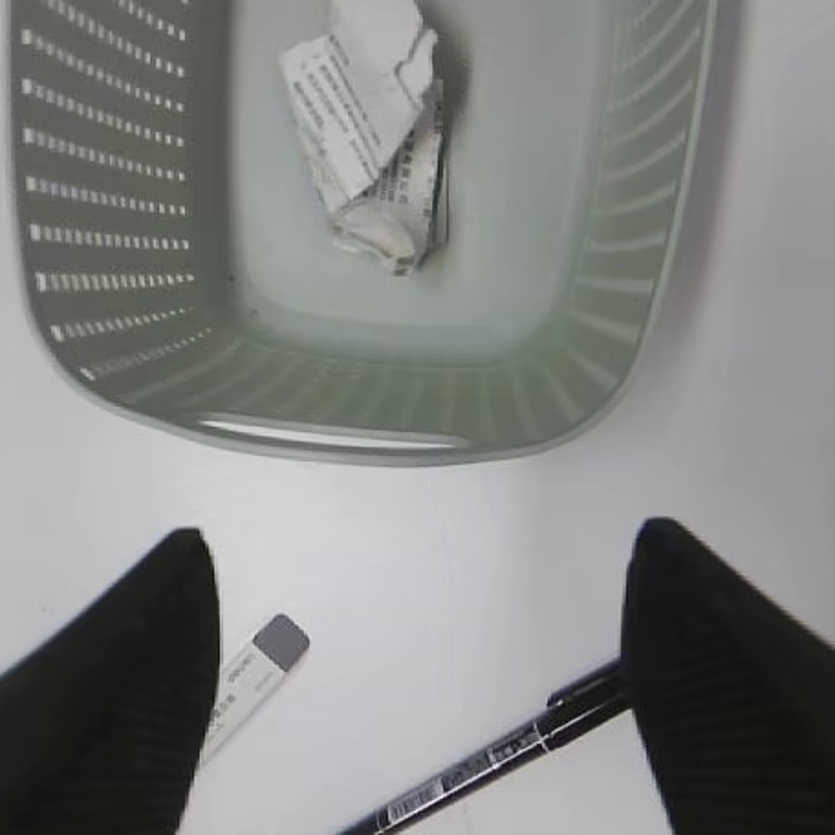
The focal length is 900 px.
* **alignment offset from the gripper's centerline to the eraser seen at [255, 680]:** Left by 54 millimeters / down by 136 millimeters.
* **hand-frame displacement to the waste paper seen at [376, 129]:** Left by 11 millimeters / up by 35 millimeters / forward by 197 millimeters.
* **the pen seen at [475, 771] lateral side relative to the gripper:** Right.
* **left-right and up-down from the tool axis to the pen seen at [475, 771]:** Right by 19 millimeters / down by 165 millimeters.
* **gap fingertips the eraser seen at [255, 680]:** 203 millimeters.
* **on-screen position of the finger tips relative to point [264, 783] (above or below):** Above.
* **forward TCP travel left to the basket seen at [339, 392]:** 138 millimeters.
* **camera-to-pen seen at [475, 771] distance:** 305 millimeters.
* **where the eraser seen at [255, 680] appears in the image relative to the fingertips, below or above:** Below.
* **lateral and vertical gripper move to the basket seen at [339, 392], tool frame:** Left by 22 millimeters / down by 30 millimeters.
